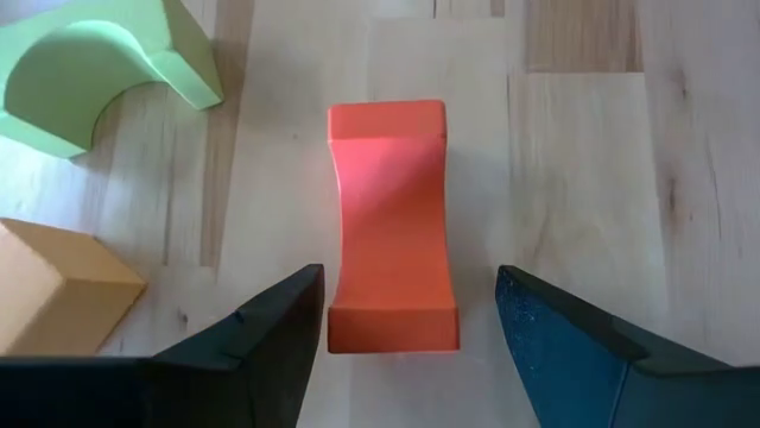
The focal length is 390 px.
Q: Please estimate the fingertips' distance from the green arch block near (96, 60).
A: 12.2 centimeters.
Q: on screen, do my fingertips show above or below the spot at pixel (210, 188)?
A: Below.
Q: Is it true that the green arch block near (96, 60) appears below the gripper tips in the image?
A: No.
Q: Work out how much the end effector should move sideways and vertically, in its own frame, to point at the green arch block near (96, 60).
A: 10.0 centimeters left, 6.1 centimeters up.
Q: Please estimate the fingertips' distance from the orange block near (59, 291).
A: 9.1 centimeters.
